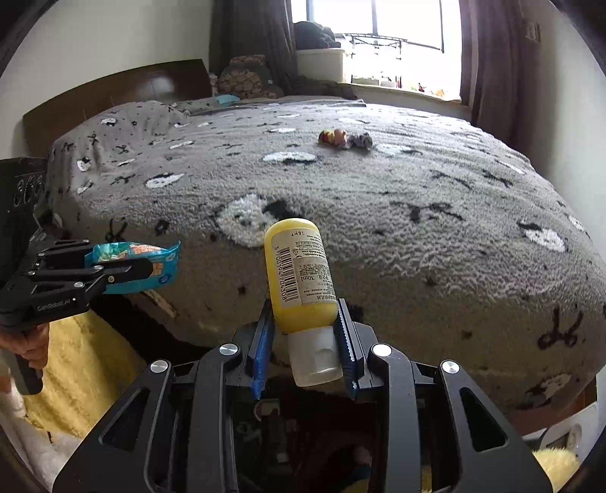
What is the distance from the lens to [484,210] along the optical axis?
0.229 meters

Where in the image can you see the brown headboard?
(113, 99)

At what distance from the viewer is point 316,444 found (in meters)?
0.385

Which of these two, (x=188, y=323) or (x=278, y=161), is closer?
(x=188, y=323)

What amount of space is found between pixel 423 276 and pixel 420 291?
0.040ft

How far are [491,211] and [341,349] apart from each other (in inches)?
11.15

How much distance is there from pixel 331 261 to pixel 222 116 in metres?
1.084

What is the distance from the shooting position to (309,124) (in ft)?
1.983

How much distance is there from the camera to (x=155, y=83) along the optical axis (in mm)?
1068

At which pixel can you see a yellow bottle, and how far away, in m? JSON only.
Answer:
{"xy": [299, 269], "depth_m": 0.105}

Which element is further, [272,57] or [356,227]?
[272,57]

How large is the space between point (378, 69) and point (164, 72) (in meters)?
1.907

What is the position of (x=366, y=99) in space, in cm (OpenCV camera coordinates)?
(49.1, -113.3, 146.2)

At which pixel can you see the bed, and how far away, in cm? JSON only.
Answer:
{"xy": [416, 235], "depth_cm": 19.5}

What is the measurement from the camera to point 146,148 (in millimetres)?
685

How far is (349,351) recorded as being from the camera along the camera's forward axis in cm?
7.9

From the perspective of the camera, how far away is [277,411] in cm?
44.9

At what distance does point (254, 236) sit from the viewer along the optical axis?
22.1 cm

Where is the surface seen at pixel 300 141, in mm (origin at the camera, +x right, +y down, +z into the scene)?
(-4, -228, 459)
